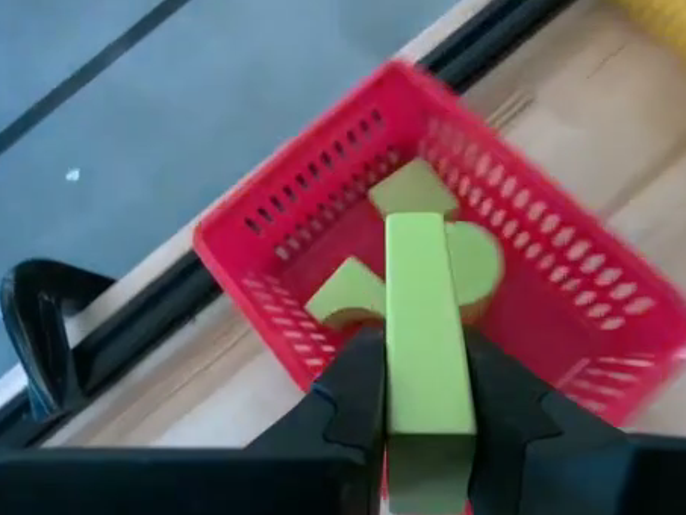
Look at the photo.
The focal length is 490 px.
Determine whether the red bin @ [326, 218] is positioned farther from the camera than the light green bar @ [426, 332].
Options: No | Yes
Yes
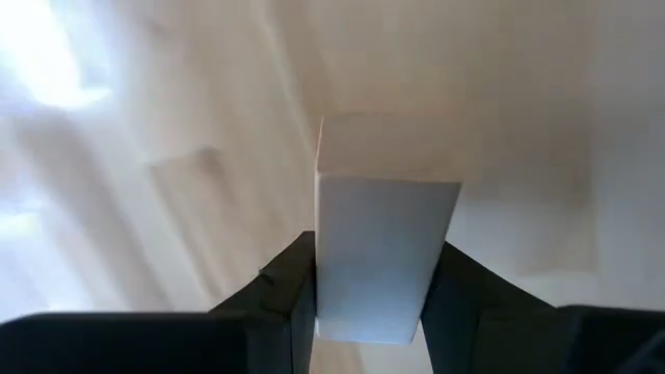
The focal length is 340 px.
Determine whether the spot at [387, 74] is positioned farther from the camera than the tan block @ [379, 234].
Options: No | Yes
Yes
